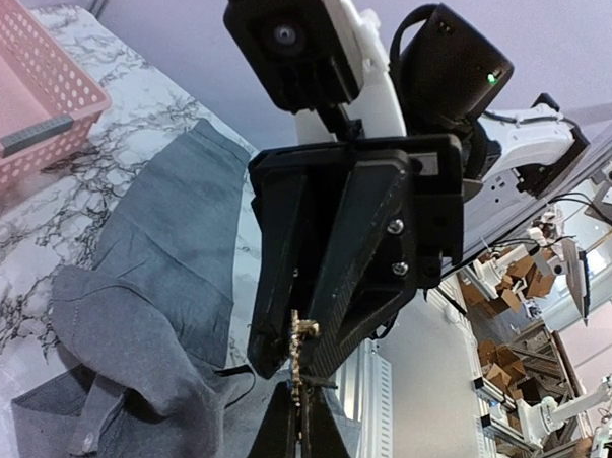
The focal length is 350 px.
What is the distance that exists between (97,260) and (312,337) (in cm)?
27.8

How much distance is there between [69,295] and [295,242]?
172mm

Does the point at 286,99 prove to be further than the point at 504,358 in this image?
No

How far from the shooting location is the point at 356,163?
4.99 inches

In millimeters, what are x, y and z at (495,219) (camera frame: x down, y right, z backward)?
(-19, 434, -712)

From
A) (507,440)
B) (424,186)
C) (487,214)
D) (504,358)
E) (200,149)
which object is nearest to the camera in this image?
(424,186)

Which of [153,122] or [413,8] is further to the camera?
[413,8]

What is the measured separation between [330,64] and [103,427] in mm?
215

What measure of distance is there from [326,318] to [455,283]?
1.116 meters

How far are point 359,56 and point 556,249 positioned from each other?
959 mm

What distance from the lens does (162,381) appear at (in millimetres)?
146

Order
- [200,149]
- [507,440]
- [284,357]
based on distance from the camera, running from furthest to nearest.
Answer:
[507,440]
[200,149]
[284,357]

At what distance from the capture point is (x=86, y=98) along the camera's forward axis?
0.997ft

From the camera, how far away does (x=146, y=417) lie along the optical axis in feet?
0.554

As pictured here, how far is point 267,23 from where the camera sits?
94 millimetres

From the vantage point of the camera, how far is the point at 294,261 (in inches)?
4.69

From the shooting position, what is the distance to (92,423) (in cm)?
15.8

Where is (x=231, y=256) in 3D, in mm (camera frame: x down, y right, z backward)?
(35, -92, -423)

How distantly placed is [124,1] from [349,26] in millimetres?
717

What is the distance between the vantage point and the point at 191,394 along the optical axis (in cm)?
14.7

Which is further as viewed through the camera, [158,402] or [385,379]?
[385,379]

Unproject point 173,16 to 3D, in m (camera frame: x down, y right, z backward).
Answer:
(-0.420, -0.262, -0.562)

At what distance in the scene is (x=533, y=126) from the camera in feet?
0.993
